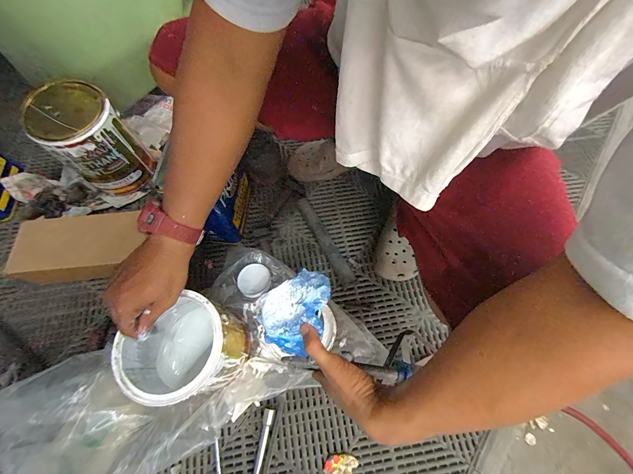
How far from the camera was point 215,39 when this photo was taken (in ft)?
0.885

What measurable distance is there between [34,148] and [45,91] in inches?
12.11

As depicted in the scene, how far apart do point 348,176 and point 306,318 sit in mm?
491

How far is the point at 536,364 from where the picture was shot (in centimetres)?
19.3

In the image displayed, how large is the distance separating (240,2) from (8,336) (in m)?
0.819

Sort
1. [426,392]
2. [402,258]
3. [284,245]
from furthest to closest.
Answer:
[284,245]
[402,258]
[426,392]

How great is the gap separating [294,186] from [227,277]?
0.949 ft

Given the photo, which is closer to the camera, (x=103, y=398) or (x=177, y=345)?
(x=103, y=398)

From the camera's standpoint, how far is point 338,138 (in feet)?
1.128

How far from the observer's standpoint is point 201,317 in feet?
2.005

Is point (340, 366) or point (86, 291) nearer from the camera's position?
point (340, 366)

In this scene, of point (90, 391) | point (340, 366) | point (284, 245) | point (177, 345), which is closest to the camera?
point (340, 366)

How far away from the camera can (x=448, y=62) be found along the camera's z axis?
0.202m

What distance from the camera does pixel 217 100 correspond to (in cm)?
30.3

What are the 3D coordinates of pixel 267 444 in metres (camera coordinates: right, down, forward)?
(-0.092, 0.392, 0.537)

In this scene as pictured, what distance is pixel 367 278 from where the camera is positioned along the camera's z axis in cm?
67.7

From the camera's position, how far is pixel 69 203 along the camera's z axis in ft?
2.408

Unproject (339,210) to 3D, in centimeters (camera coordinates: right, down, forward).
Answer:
(6.0, -7.0, 75.1)

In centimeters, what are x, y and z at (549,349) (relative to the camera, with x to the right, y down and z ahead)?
(15.4, 7.5, 18.9)

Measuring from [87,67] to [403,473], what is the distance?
1.134 metres

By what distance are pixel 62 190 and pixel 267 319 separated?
2.361ft

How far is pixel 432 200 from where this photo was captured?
28.4 cm

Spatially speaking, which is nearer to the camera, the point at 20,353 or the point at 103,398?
the point at 103,398
